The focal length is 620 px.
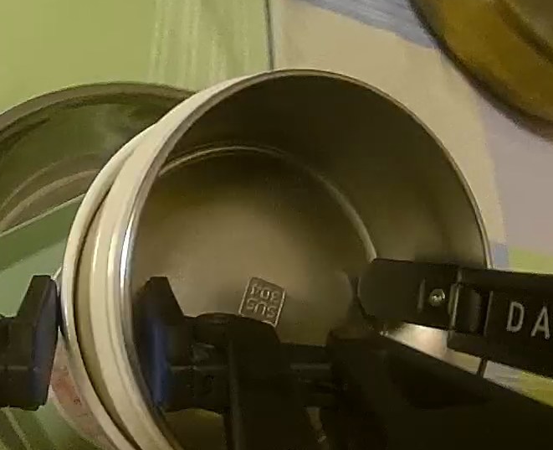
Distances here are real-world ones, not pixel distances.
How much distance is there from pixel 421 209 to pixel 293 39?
0.23 m

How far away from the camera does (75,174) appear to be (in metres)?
0.26

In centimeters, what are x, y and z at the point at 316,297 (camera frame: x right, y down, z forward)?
(1.3, 2.3, 20.1)

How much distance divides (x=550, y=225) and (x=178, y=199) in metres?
0.33

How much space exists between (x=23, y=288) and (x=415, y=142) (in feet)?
0.55

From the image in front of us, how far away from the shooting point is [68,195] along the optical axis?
26.4 centimetres

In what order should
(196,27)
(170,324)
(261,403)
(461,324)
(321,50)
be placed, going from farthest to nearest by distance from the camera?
(321,50) > (196,27) > (461,324) > (170,324) > (261,403)

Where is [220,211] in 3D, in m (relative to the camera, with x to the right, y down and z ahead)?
(-0.017, -0.004, 0.189)

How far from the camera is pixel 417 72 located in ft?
1.39

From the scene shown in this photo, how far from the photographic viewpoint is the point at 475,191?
0.40m

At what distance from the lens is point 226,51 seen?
35.7cm

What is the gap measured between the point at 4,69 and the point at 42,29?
0.118 feet

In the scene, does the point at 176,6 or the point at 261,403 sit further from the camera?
the point at 176,6

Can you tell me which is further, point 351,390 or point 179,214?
point 179,214

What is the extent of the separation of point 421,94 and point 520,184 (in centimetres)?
9.8

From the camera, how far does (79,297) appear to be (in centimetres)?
13.0

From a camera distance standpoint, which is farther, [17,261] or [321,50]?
[321,50]

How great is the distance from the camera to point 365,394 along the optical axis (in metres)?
0.09

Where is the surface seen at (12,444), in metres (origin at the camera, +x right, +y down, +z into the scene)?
(-0.091, 0.083, 0.204)

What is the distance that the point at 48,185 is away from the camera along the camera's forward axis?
256mm

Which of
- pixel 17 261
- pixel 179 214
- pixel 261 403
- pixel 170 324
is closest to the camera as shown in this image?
pixel 261 403

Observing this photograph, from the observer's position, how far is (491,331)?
0.474 feet

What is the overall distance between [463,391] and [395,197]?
0.11 metres
